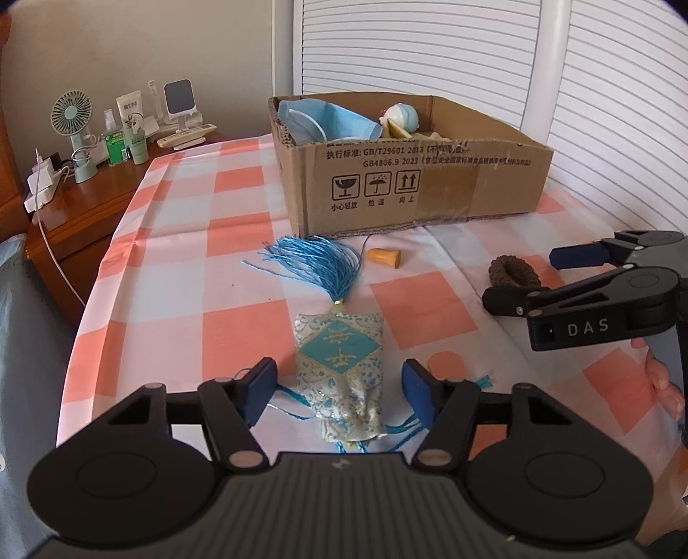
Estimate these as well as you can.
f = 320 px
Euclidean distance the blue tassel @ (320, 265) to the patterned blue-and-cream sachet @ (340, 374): 101 mm
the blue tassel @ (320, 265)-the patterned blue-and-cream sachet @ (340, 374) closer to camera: The patterned blue-and-cream sachet
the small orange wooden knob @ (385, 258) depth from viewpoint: 223 mm
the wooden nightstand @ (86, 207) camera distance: 413 mm
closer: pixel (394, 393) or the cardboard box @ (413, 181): Pixel (394, 393)
